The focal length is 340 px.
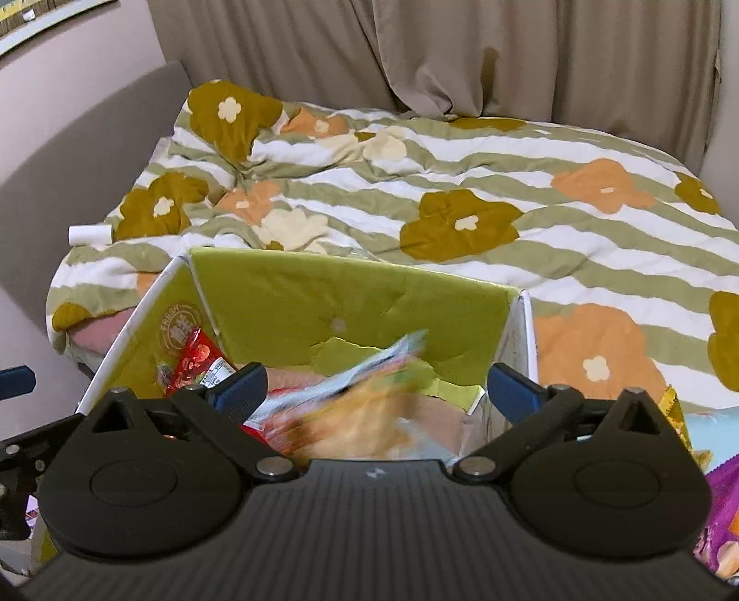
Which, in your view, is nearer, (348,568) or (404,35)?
(348,568)

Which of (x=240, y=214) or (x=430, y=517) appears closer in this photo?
(x=430, y=517)

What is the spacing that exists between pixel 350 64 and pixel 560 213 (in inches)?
34.98

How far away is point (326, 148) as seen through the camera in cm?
85.6

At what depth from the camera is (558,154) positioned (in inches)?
29.72

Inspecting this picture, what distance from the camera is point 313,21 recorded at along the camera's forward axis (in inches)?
35.66

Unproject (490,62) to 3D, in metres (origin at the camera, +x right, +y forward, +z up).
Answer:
(0.353, 0.836, 0.688)

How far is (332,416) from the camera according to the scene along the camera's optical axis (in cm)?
19.3

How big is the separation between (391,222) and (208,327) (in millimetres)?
506

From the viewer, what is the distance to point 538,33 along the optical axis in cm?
75.3

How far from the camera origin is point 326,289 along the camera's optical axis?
0.767 ft

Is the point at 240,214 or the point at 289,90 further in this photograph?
the point at 289,90

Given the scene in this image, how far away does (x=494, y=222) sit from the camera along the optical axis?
646 mm

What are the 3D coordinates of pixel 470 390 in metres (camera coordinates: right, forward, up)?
(0.073, 0.247, -0.077)

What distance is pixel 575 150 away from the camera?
0.749 m

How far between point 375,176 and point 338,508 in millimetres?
813

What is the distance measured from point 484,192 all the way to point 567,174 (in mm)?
243

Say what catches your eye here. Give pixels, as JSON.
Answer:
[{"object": "grey headboard", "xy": [93, 138]}]
